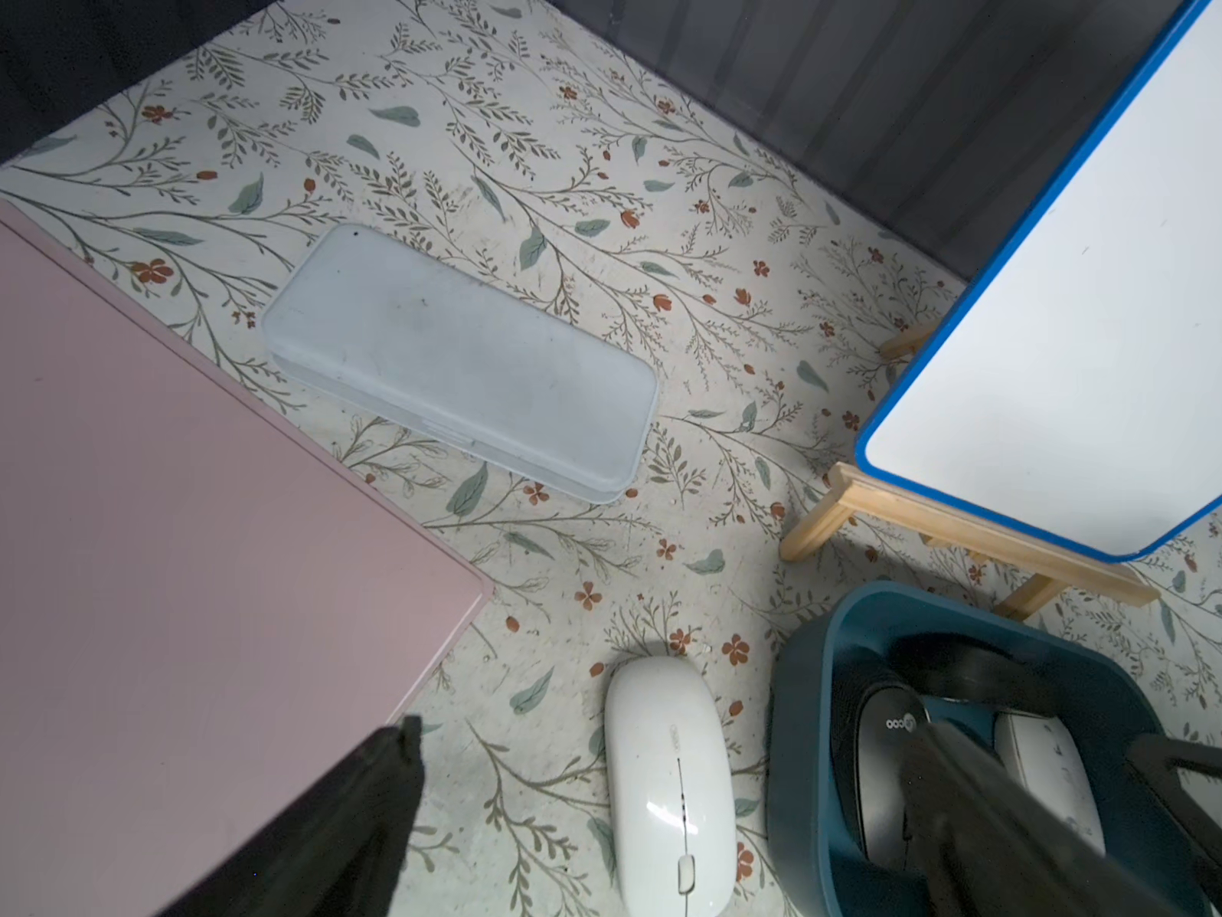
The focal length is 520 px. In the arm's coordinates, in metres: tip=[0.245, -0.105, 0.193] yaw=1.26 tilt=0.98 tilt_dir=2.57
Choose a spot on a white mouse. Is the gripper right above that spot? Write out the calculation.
White mouse: pixel (674, 821)
Going straight down, the gripper lands at: (519, 740)
Offset right in the image: about 0.069 m
Offset up in the image: about -0.030 m
Image right, in the arm's axes = (cos(yaw), sin(yaw)) = (cos(1.26), sin(1.26)) = (0.306, 0.952)
Image up, in the arm's axes = (-sin(yaw), cos(yaw)) = (-0.952, 0.306)
Move = offset right * image right + offset up * image up = 0.069 * (0.306, 0.952) + (-0.030) * (-0.952, 0.306) = (0.050, 0.057) m
Target = tip + move = (0.245, -0.105) + (0.050, 0.057) = (0.295, -0.048) m
Length of the move = sqrt(0.050^2 + 0.057^2) = 0.076 m
Lined up (within 0.02 m)? 0.076 >= 0.02, so no
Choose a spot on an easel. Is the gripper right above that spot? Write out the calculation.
Easel: pixel (1062, 569)
Going straight down, the gripper lands at: (519, 740)
Offset right in the image: about 0.288 m
Offset up in the image: about 0.083 m
Image right, in the arm's axes = (cos(yaw), sin(yaw)) = (cos(1.26), sin(1.26)) = (0.306, 0.952)
Image up, in the arm's axes = (-sin(yaw), cos(yaw)) = (-0.952, 0.306)
Move = offset right * image right + offset up * image up = 0.288 * (0.306, 0.952) + 0.083 * (-0.952, 0.306) = (0.009, 0.300) m
Target = tip + move = (0.245, -0.105) + (0.009, 0.300) = (0.254, 0.195) m
Length of the move = sqrt(0.009^2 + 0.300^2) = 0.300 m
Lined up (within 0.02 m)? 0.300 >= 0.02, so no
